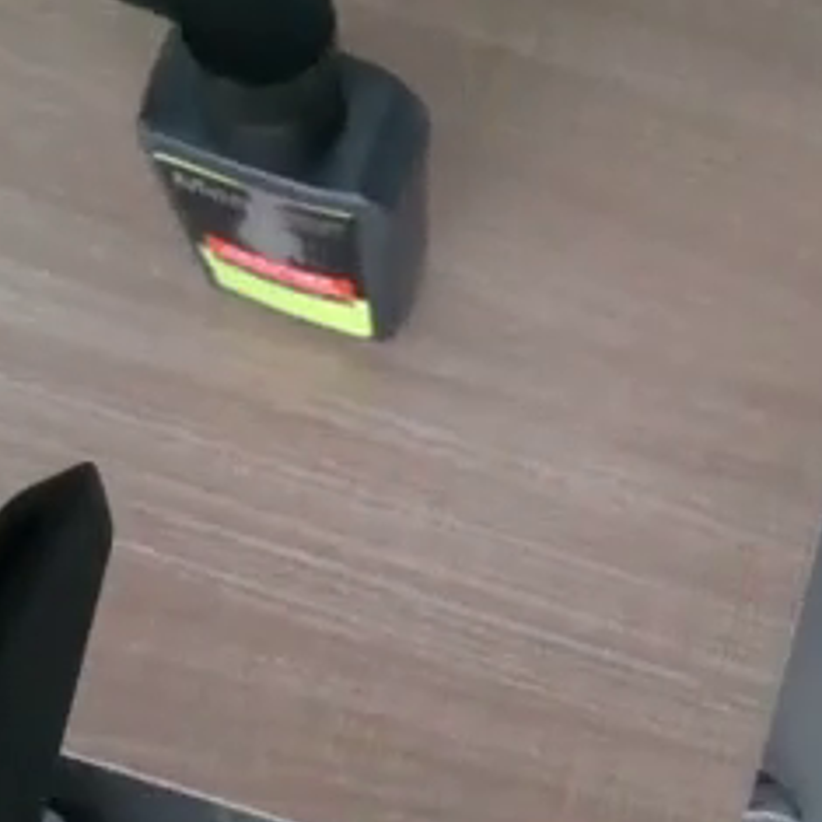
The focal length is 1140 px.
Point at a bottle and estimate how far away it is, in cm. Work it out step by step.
Position in the image: (278, 124)
Endpoints: (156, 164), (424, 114)
Span in the image = √((424 - 156)² + (164 - 114)²) = 273 px
Real span ≈ 6.3 cm
Depth = focal length · real span / span in the image = 1140 · 6.3 / 273 = 26.3 cm
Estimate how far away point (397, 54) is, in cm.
37.3
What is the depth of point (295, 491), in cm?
34.7
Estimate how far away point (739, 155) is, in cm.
37.1
